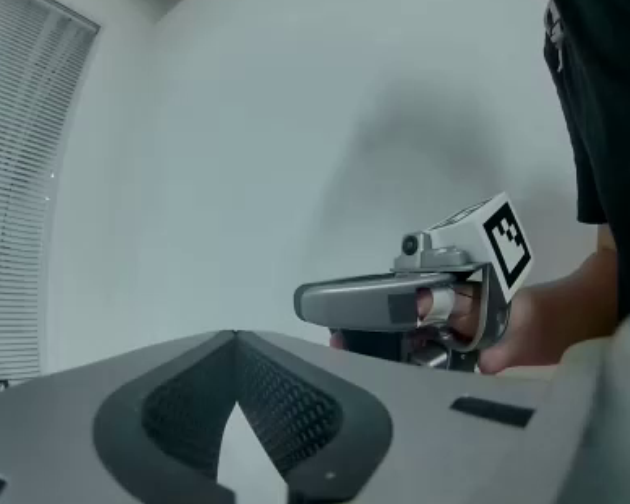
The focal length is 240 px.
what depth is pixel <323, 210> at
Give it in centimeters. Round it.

56 cm, roughly.

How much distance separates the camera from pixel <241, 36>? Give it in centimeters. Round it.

Roughly 64 cm.

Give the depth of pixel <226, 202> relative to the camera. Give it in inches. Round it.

It's about 26 in away.

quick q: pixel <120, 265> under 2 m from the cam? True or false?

True.

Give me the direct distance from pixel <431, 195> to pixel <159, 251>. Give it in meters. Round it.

The distance is about 0.83 m.

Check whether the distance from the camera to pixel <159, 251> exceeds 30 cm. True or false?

True.

